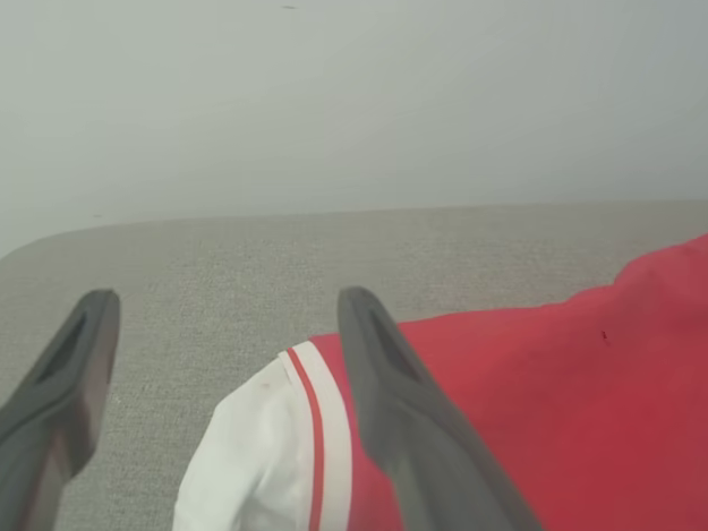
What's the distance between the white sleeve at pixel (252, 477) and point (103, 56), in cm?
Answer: Somewhere around 55.3 centimetres.
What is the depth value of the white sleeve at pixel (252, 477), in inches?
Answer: Roughly 7.3 inches.
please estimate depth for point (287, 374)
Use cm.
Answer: The camera is 22.8 centimetres from point (287, 374).
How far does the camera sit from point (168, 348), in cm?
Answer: I'd estimate 32.2 centimetres.
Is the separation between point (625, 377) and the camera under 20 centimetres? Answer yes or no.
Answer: no
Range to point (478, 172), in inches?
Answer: I'd say 26.0 inches.
